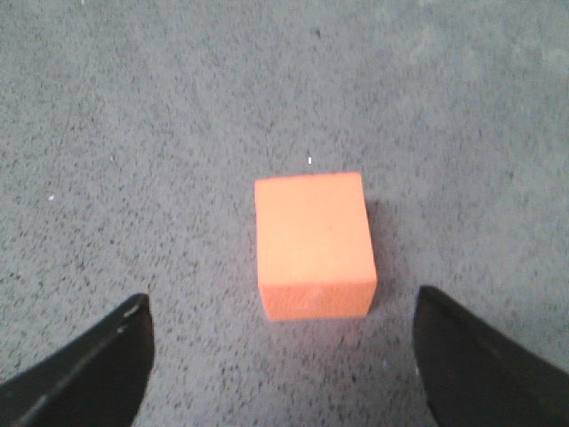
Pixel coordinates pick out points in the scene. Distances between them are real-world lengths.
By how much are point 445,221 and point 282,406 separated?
0.156 meters

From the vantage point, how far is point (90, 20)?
42.6cm

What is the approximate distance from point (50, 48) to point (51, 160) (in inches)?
5.31

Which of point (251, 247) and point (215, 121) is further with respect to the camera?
point (215, 121)

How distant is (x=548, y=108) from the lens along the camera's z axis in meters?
0.336

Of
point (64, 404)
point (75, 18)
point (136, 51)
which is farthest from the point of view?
point (75, 18)

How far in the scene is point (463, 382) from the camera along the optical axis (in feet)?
0.296

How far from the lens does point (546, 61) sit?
36.2cm

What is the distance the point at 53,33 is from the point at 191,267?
11.40 inches

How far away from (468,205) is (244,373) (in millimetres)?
182

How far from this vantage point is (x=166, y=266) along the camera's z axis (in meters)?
0.287

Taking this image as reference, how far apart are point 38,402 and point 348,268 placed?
16.4 centimetres

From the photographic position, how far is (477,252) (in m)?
0.280

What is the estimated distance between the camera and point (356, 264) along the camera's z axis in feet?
0.709

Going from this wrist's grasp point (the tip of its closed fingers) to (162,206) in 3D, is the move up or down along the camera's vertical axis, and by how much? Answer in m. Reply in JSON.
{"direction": "up", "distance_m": 0.029}

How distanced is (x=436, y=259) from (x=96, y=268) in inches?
8.66

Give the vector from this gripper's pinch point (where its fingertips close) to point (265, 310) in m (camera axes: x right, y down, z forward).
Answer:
(-0.013, 0.033, 0.151)

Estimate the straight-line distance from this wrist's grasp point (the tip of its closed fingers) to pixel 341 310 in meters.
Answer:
0.139

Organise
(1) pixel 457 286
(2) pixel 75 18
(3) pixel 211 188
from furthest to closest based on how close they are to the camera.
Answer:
(2) pixel 75 18, (3) pixel 211 188, (1) pixel 457 286

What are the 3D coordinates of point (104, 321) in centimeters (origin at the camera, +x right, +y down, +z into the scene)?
(-3.8, 2.6, 9.6)

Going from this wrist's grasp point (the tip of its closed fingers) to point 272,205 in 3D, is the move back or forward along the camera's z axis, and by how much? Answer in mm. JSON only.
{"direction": "forward", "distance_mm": 120}

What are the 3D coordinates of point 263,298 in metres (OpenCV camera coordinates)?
(-0.009, 0.050, 0.229)

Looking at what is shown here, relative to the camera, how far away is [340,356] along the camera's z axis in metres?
0.252

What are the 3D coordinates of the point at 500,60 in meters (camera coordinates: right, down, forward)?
(0.182, -0.119, 0.366)

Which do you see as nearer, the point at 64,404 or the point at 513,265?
the point at 64,404

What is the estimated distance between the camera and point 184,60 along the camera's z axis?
1.280ft
